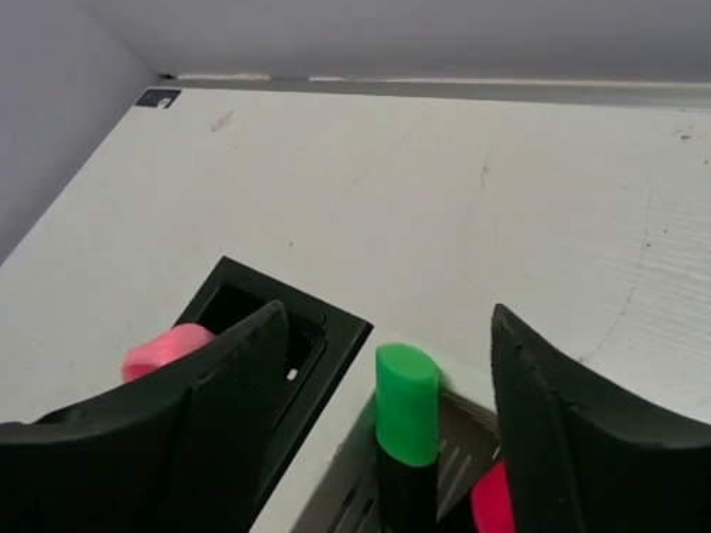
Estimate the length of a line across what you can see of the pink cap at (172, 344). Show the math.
Physical size ≈ 3.6 cm
Edges: (121, 369), (205, 328)
Size in the image = √((205 - 121)² + (369 - 328)²) = 93 px
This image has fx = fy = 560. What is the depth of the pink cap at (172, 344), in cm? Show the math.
Distance from the camera = focal length · physical size / size in the image = 560 · 3.6 / 93 = 21.7 cm
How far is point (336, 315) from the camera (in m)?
0.22
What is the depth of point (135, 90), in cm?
86.4
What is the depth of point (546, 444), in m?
0.08
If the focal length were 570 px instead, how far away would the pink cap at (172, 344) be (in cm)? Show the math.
Distance from the camera = focal length · physical size / size in the image = 570 · 3.6 / 93 = 22.1 cm
